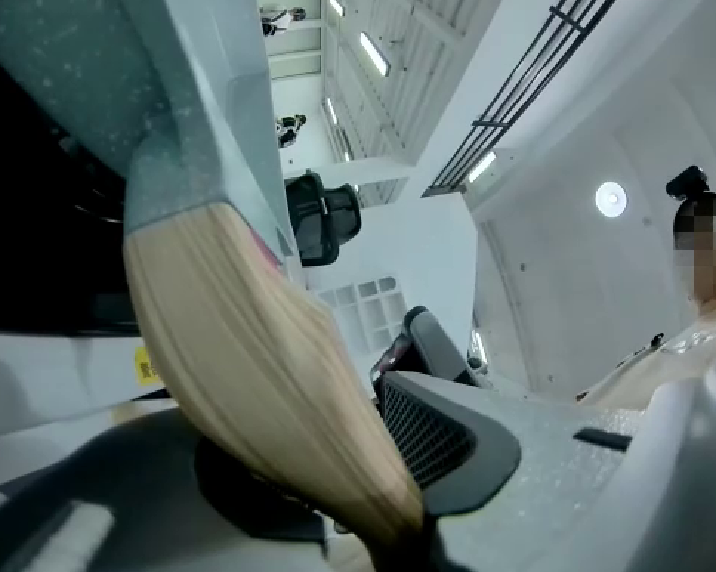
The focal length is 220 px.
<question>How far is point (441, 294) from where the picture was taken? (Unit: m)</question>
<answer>around 3.176 metres</answer>
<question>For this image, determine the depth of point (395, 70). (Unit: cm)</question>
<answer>around 225.4 centimetres</answer>
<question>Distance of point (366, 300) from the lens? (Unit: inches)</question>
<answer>around 115.5 inches</answer>
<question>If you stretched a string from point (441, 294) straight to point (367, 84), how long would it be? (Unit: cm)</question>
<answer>around 371.1 centimetres</answer>
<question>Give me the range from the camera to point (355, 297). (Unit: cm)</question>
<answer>around 292.5 centimetres</answer>
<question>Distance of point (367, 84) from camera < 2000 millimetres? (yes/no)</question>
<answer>no</answer>
